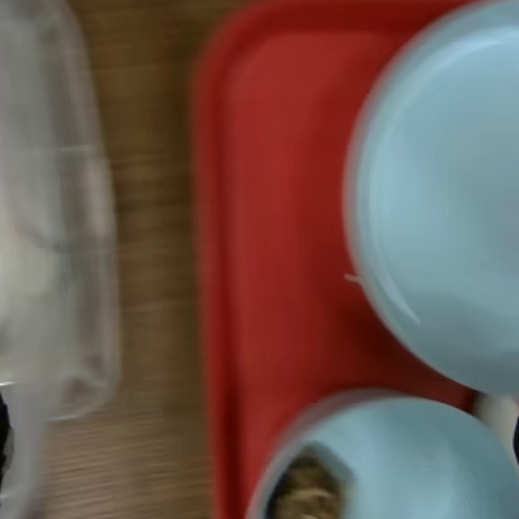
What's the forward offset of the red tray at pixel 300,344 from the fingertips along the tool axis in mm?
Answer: 131 millimetres
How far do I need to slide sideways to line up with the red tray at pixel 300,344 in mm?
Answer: right 17 millimetres
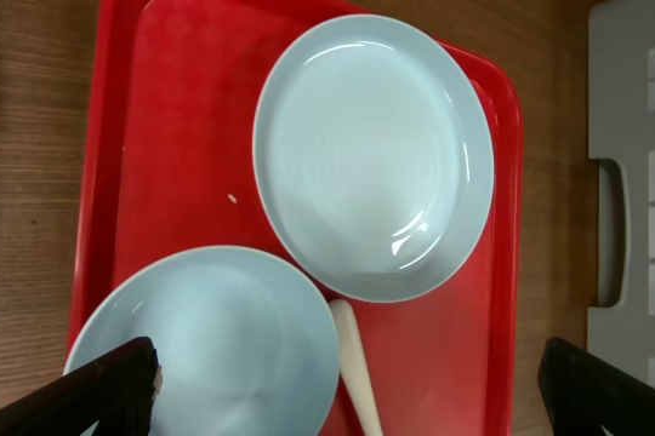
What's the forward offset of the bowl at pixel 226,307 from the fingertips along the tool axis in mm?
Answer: 107 millimetres
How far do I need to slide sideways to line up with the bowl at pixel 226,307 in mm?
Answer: left 71 millimetres
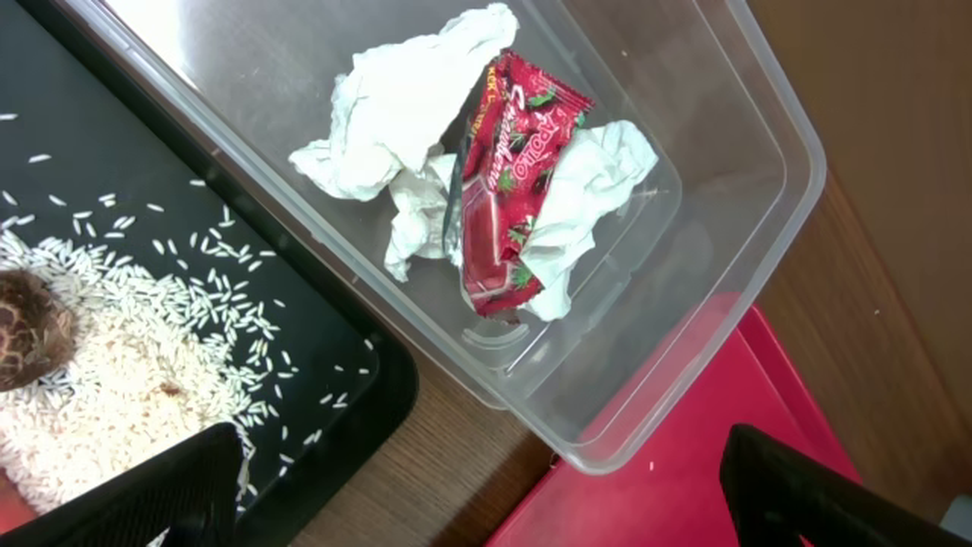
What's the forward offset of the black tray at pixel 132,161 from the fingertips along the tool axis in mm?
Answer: 138 millimetres
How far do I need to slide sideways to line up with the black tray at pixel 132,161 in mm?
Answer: left 151 millimetres
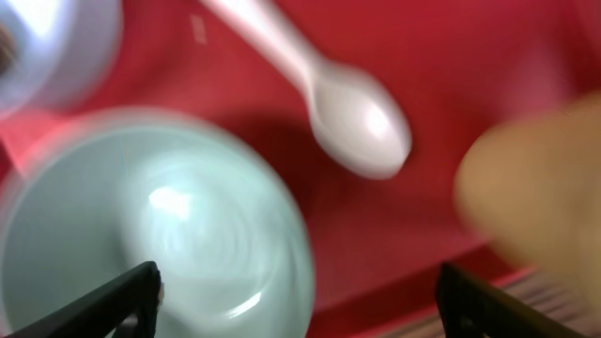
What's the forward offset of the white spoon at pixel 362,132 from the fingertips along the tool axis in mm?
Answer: 65 millimetres
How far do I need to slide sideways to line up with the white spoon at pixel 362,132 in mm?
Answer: right 29 millimetres
